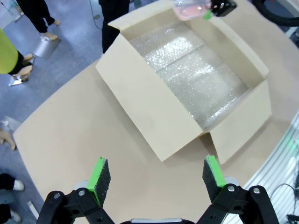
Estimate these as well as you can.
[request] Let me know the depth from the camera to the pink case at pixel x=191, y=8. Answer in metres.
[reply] About 0.359 m.
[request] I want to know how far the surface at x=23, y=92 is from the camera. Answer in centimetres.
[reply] About 145.8 cm.
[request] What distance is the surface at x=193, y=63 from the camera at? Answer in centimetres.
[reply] About 50.7 cm.
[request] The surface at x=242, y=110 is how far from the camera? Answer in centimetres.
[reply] About 37.3 cm.
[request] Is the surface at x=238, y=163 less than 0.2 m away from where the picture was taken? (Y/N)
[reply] N.
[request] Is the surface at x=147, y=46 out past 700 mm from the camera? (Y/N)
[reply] N.
